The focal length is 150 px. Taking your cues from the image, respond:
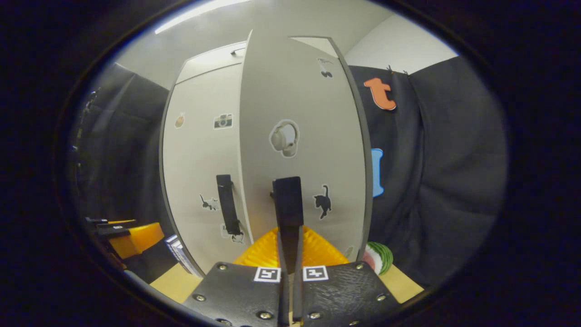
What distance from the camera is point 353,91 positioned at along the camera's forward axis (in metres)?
0.25

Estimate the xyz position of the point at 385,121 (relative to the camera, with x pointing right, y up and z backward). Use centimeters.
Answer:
(52.0, 28.3, -64.8)

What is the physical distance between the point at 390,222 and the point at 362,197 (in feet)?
2.32

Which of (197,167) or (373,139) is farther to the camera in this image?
(373,139)

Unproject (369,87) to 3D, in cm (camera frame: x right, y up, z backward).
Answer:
(46.0, 53.5, -65.1)

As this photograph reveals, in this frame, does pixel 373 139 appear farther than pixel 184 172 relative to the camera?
Yes

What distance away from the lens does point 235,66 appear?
26.7cm

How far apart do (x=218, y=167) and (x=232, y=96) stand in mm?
175

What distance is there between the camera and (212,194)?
0.864 feet

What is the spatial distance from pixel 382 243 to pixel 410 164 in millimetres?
603

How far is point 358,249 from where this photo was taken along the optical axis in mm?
261

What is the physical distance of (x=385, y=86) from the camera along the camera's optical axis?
62.9 cm

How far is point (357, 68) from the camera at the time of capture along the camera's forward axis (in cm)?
66.2

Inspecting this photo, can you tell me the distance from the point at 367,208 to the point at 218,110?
0.39 meters

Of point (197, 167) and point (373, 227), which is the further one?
point (373, 227)

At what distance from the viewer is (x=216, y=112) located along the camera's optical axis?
26.4 cm

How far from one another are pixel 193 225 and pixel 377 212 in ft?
2.79

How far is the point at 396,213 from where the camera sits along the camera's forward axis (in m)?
0.67

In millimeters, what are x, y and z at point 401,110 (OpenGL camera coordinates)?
(646, 375, -610)

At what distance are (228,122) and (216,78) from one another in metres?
0.16

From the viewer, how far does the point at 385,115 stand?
64.5 cm
